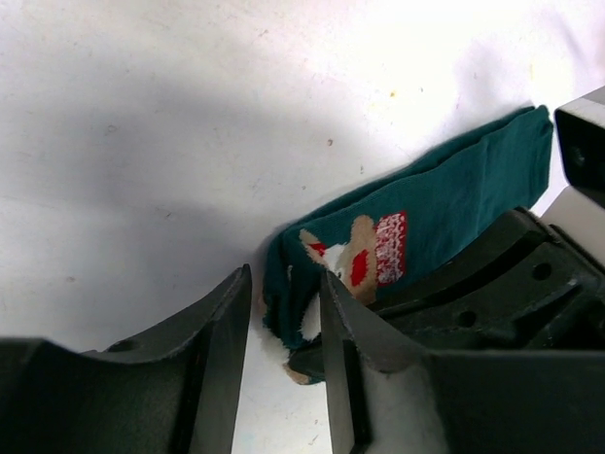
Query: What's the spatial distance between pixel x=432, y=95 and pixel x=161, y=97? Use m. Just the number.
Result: 0.14
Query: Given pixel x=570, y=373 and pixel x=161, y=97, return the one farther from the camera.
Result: pixel x=161, y=97
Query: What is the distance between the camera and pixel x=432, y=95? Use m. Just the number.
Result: 0.20
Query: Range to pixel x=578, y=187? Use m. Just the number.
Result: 0.17
